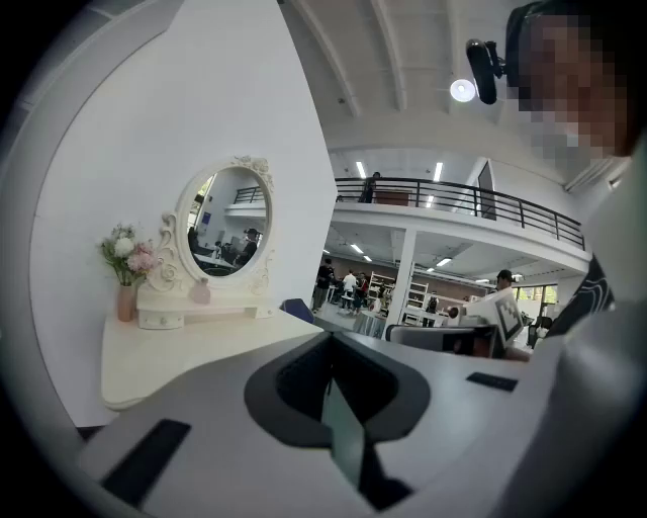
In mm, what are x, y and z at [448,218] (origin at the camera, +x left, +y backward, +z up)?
(-2446, -2505, 809)

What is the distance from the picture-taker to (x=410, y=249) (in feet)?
9.25

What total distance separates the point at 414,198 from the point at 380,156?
2.48m

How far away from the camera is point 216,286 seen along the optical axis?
65.9cm

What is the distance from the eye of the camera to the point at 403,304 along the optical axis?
8.759ft

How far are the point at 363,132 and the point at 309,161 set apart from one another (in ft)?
15.36

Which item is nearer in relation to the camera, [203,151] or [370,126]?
[203,151]

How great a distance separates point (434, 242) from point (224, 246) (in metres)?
4.12

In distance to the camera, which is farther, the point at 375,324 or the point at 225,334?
the point at 375,324

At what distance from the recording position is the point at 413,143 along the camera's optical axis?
371.8 centimetres

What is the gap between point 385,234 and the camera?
3.79m

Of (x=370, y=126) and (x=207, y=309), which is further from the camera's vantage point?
(x=370, y=126)

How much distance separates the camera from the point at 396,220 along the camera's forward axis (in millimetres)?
3135

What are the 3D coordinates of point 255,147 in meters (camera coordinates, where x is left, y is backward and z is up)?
(0.385, -0.688, 0.614)

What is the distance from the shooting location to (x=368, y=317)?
2937 millimetres

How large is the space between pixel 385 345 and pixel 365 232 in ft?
14.10

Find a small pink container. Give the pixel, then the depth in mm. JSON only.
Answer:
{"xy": [201, 292], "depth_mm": 560}

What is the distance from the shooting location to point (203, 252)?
614 mm
